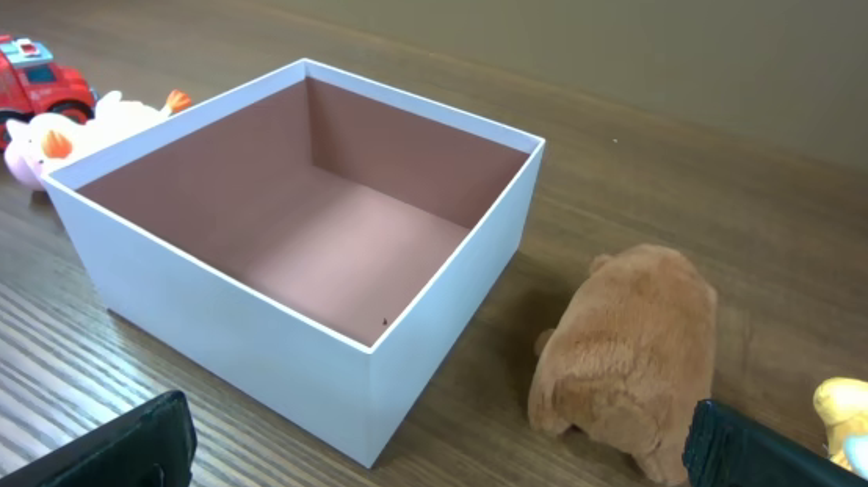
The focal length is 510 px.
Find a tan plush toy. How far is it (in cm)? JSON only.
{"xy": [622, 375], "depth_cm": 22.2}
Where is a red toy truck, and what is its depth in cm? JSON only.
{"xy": [13, 85], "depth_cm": 37.8}
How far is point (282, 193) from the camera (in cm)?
38.5
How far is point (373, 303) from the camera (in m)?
0.32
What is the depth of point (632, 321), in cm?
23.6
